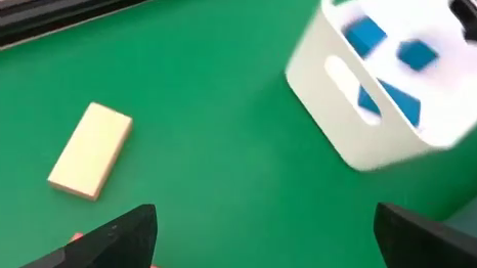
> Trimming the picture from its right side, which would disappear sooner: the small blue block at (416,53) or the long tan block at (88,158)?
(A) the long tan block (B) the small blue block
B
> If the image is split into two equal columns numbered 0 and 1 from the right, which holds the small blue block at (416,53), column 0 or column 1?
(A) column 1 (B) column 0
B
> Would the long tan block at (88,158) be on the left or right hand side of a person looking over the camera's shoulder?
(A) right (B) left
B
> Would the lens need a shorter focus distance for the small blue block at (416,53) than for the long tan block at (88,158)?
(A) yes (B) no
B
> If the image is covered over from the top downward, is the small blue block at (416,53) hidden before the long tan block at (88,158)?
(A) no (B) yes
B
